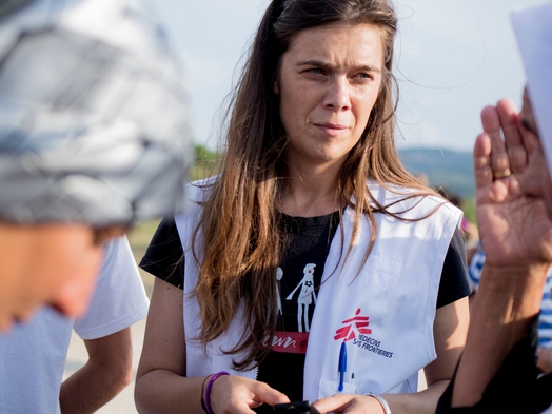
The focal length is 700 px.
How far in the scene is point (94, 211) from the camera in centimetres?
102

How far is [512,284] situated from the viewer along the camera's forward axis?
2007 millimetres

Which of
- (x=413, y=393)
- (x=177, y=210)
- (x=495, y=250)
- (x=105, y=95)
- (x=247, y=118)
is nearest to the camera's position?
(x=105, y=95)

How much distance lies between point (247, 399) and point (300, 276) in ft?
1.77

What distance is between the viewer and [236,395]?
2.26 meters

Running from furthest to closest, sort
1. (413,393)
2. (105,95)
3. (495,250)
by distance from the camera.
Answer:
1. (413,393)
2. (495,250)
3. (105,95)

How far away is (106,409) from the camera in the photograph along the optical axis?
671cm

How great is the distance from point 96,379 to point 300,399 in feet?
3.06

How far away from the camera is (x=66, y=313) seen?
3.51 ft

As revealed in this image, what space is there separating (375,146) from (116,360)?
1.40 meters

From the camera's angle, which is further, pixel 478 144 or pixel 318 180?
pixel 318 180

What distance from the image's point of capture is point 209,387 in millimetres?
2419

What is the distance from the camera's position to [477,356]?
197 cm

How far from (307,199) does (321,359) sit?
0.70m

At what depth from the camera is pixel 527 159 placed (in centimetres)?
211

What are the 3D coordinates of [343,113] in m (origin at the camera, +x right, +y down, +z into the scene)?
(0.27, -0.37, 2.73)

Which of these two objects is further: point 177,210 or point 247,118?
point 247,118

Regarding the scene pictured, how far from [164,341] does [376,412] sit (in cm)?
88

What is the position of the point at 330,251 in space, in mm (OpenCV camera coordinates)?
(205, 167, 2618)

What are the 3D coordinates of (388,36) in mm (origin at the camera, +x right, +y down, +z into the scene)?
(478, -726, 2963)

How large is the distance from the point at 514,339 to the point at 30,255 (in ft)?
4.72

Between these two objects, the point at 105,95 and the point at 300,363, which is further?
the point at 300,363

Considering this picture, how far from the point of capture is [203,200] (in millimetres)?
2862
